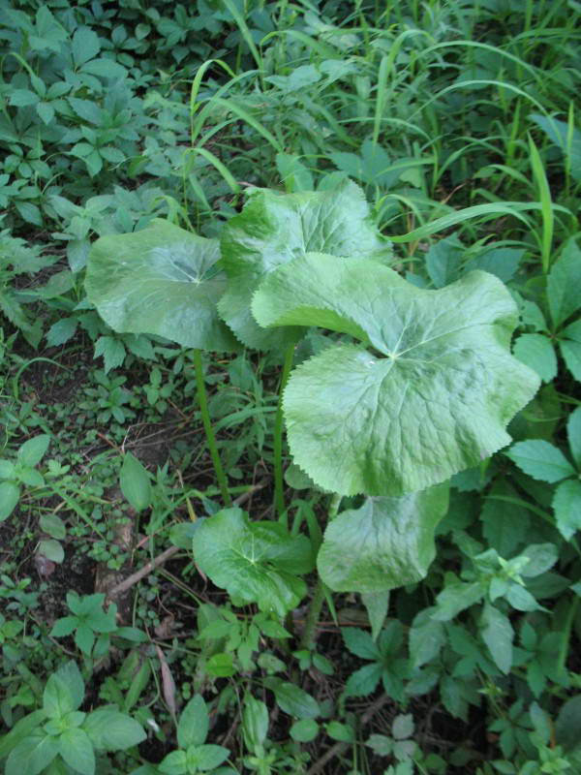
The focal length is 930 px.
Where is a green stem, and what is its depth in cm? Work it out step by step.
Pixel: (279, 435)
Edge pixels: (279, 518), (292, 342)
Span in pixels = sqrt((292 - 279)^2 + (518 - 342)^2) = 176 px
Physical span: about 21.4 cm
Depth = focal length * physical span / span in pixels = 930 * 21.4 / 176 = 113.1 cm
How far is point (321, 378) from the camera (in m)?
0.854
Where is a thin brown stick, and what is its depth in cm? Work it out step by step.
Pixel: (165, 555)
Edge pixels: (107, 598), (263, 481)
Span in pixels = sqrt((263 - 107)^2 + (598 - 481)^2) = 195 px
Physical span: about 24.0 cm
Depth = focal length * physical span / span in pixels = 930 * 24.0 / 195 = 114.5 cm
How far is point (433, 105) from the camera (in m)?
1.451
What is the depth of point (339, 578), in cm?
93.6
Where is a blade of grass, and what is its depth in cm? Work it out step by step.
Pixel: (543, 204)
Edge pixels: (530, 135), (547, 272)
Span in pixels = sqrt((547 - 530)^2 + (272 - 135)^2) = 138 px
Physical span: about 16.9 cm
Depth = focal length * physical span / span in pixels = 930 * 16.9 / 138 = 113.9 cm
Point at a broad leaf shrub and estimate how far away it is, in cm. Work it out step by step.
Pixel: (347, 388)
Edge pixels: (153, 226), (471, 466)
Span in pixels = sqrt((471 - 153)^2 + (466 - 226)^2) = 398 px
Physical span: about 37.6 cm
Depth = focal length * physical span / span in pixels = 930 * 37.6 / 398 = 87.9 cm
